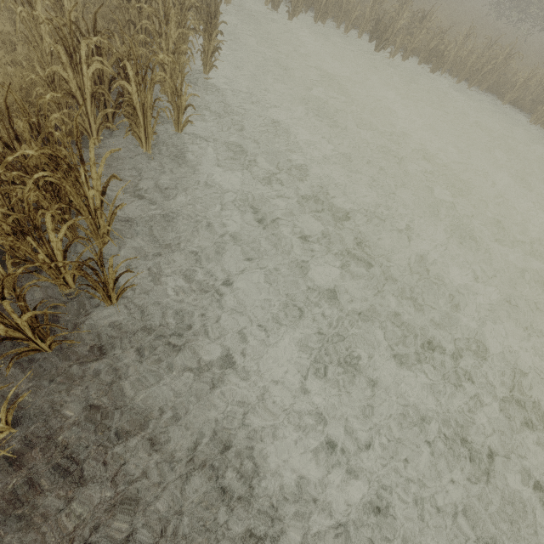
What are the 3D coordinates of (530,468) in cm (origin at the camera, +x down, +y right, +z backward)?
(307, 404, -424)

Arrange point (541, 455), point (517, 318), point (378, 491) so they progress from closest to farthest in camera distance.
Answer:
1. point (378, 491)
2. point (541, 455)
3. point (517, 318)

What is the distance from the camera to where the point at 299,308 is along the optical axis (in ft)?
15.1

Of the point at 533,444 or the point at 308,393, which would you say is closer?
the point at 308,393

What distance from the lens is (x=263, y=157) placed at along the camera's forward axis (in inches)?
257

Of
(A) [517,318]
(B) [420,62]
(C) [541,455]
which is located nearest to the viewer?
(C) [541,455]

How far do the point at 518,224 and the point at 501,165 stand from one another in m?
3.61

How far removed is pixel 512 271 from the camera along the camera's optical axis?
7066 millimetres

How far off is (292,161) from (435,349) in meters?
5.19

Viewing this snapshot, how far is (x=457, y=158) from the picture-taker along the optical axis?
9.93m

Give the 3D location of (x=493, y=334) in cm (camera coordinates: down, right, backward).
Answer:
(129, 457, -561)

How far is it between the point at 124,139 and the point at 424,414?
24.0ft

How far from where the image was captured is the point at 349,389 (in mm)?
4086

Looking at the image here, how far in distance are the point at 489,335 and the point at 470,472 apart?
2761 millimetres

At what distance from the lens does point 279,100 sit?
8234mm

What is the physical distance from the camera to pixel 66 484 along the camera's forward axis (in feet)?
8.90

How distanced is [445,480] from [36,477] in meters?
4.94

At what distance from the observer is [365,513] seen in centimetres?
331

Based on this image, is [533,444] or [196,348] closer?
[196,348]

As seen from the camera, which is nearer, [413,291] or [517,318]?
[413,291]

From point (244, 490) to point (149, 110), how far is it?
5.76 m

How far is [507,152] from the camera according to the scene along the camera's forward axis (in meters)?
11.4

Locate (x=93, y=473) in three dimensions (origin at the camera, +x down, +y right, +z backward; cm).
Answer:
(208, -185, -281)
